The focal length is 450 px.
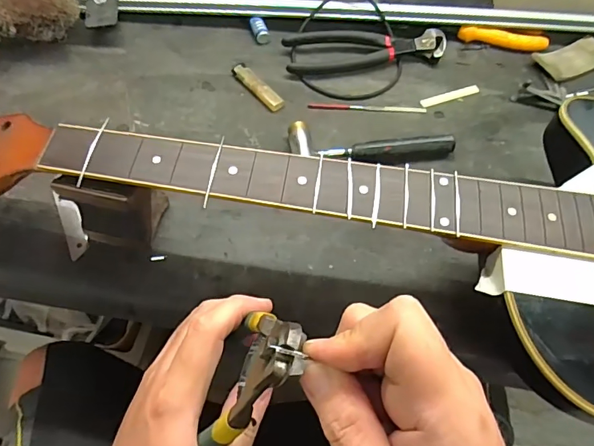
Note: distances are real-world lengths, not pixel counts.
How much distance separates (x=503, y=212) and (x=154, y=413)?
0.930 feet

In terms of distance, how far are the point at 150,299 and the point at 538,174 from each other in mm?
436

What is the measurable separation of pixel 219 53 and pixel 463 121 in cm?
31.3

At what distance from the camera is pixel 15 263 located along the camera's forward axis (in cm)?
41.6

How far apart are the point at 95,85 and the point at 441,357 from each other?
50.7 centimetres

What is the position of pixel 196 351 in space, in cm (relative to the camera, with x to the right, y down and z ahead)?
(-6.0, 7.7, 26.9)

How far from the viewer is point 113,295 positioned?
410 mm

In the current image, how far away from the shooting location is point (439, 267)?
1.429 ft

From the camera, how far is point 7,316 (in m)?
0.870

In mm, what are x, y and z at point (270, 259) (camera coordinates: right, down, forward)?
(-26, 35, 433)

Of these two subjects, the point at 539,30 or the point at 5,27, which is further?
the point at 539,30

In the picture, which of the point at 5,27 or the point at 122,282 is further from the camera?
the point at 5,27

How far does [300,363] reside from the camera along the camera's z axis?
200 millimetres

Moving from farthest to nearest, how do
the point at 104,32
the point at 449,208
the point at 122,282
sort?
the point at 104,32 > the point at 122,282 > the point at 449,208

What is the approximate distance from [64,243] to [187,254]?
117 mm

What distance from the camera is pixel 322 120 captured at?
20.63 inches

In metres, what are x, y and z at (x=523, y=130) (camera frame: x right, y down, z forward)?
(0.269, -0.109, 0.533)

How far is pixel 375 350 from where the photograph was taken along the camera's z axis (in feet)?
0.612

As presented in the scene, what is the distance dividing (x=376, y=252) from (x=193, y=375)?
233 millimetres

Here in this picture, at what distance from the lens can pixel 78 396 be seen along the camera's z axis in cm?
52.1

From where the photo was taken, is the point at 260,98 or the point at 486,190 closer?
the point at 486,190

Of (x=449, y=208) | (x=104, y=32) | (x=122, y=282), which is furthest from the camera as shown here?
(x=104, y=32)

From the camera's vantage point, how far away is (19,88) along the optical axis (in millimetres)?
522
